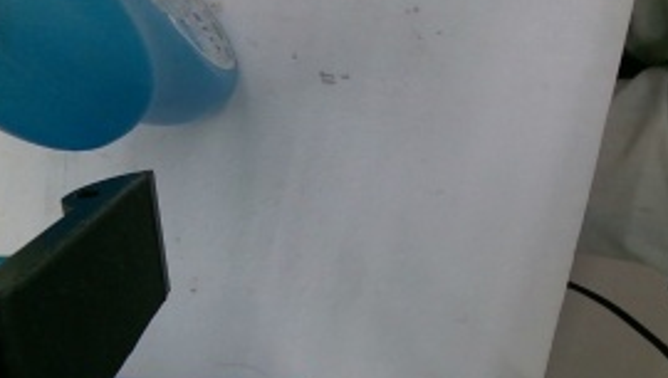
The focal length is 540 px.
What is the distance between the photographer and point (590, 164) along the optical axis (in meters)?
0.306

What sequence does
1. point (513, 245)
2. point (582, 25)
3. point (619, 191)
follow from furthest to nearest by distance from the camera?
point (619, 191)
point (513, 245)
point (582, 25)

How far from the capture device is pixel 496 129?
0.989ft

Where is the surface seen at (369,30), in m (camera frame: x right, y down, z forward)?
(0.020, -0.086, 0.290)

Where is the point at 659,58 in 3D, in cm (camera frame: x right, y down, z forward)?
(29.2, -11.8, 45.9)

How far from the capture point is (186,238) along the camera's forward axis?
31.4 centimetres

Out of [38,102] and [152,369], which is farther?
[152,369]

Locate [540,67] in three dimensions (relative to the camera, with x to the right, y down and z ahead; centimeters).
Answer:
(11.7, -6.8, 29.4)

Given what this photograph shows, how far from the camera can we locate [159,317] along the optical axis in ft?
1.061

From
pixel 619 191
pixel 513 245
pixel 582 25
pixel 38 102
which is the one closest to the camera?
pixel 38 102

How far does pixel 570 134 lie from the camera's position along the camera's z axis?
302 mm

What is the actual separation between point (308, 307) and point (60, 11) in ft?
0.752

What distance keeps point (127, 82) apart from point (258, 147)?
157 millimetres

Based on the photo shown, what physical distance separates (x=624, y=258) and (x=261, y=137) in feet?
1.162

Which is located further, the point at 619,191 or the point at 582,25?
the point at 619,191

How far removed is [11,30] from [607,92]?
288 millimetres

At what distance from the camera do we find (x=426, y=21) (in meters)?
0.289

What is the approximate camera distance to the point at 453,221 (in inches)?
12.31

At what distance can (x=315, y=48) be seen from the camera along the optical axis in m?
0.292

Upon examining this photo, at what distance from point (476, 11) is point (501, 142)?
0.245 feet

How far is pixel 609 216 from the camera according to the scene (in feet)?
1.454

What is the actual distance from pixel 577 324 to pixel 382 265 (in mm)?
560

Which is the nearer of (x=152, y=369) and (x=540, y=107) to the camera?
(x=540, y=107)
